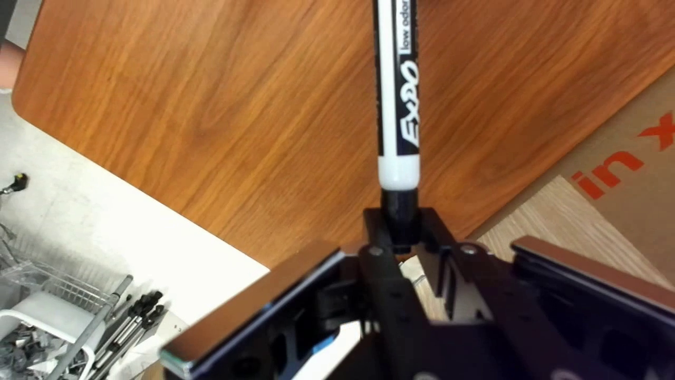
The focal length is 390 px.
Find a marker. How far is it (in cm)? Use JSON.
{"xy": [397, 94], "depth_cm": 14.4}
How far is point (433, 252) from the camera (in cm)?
13.8
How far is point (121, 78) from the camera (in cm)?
26.8
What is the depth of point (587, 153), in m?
0.255
